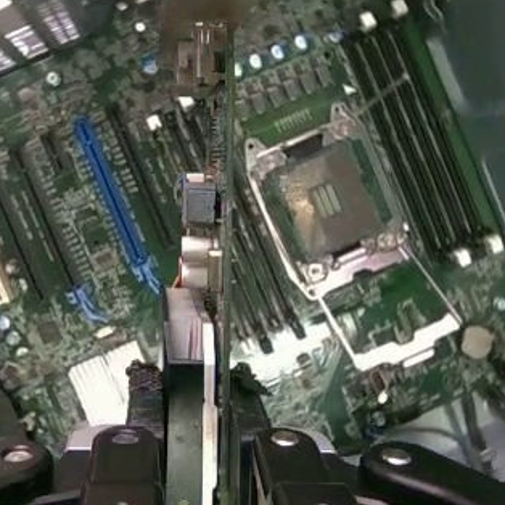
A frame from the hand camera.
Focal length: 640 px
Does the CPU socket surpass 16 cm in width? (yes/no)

no

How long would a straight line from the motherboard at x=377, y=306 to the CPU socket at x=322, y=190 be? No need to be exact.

8 cm

